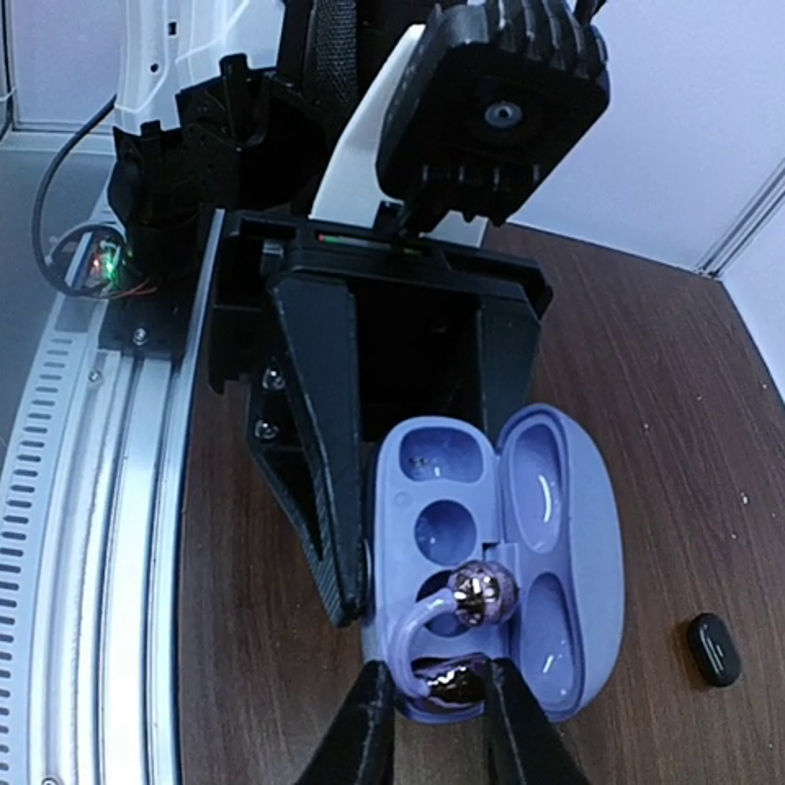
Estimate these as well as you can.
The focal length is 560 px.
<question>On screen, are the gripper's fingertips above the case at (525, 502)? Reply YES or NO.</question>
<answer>NO</answer>
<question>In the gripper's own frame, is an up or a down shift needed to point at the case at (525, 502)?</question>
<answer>up</answer>
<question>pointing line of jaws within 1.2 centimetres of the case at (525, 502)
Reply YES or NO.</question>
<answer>NO</answer>
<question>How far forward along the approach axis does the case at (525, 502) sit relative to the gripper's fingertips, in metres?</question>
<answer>0.030 metres</answer>
